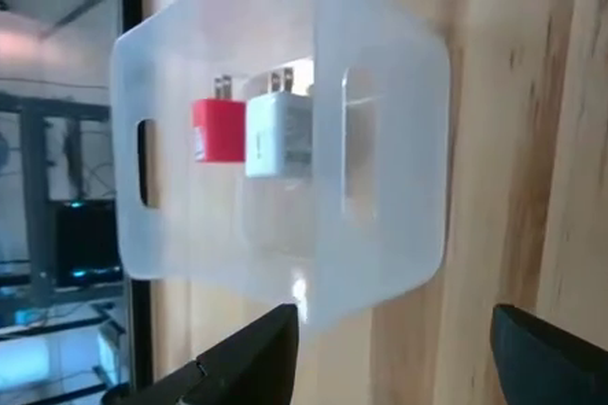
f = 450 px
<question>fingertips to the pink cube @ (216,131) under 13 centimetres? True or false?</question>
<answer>False</answer>
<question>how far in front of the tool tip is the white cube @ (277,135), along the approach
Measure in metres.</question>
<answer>0.142 metres ahead.</answer>
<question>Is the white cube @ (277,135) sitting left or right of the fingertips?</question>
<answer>It's left for the white cube @ (277,135).</answer>
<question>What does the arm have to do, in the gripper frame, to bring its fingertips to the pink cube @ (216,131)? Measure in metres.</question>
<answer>It's 0.103 metres to the left, 0.031 metres up and 0.189 metres forward.</answer>
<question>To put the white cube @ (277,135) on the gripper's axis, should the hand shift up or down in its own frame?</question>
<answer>The gripper should go up.</answer>
